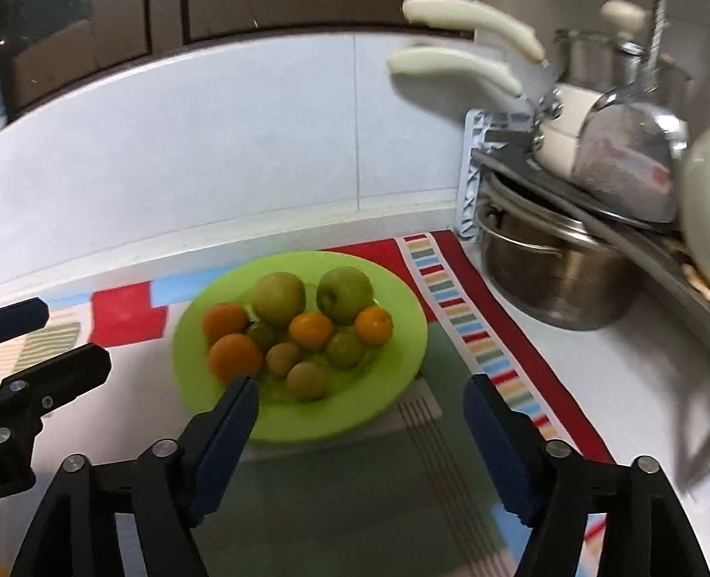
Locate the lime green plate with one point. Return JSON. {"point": [401, 347]}
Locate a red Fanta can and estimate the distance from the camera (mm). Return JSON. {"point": null, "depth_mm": null}
